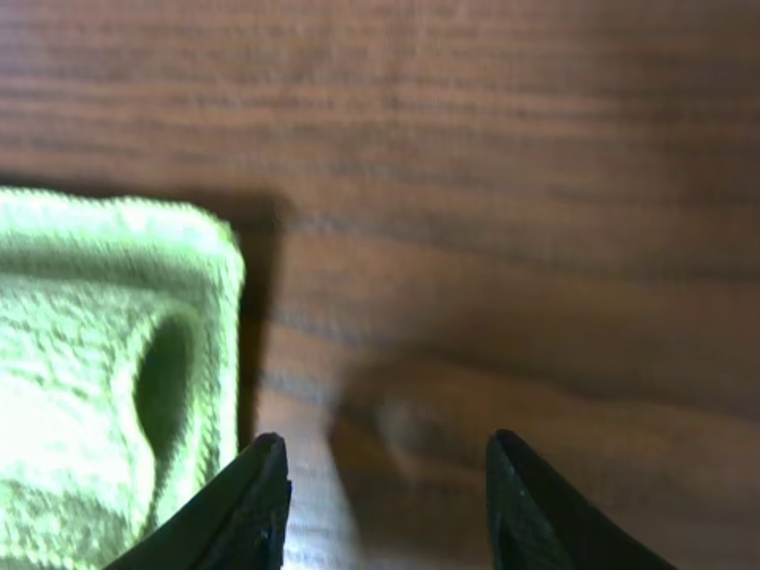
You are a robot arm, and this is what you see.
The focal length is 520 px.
The end effector points straight at the fabric seen at (59, 298) after shifting 0.064 m left and 0.026 m up.
The forward offset of the fabric seen at (59, 298) from the gripper's fingertips along the gripper's axis is 0.019 m.
